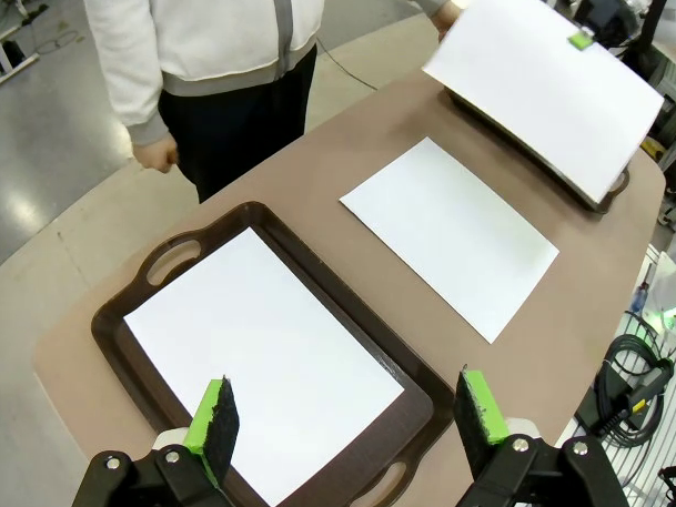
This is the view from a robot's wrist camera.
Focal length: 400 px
Looking at this photo, would you say pixel (565, 234) is nearer to the camera than pixel (599, 487)?
no
Kindly provide the distance between pixel (599, 487) and pixel (565, 234). Tell me briefly.
Just about 0.63 m.
Estimate the distance from the camera to pixel (382, 486). Tell me briefly.
Estimated at 0.41 m.
Pixel (103, 263) or pixel (173, 175), which one's closer? Tell me briefly.
Looks like pixel (103, 263).
How far off is pixel (361, 9) from whoever took this picture? Tell me briefly.
I'd estimate 2.37 m.
What is the distance between the camera and pixel (40, 236)? Tell me briefly.
Pixel (40, 236) sits about 1.45 m away.
In three-dimensional space, how far apart are pixel (40, 236) and pixel (173, 175)? Tell me briefly.
About 0.69 m.
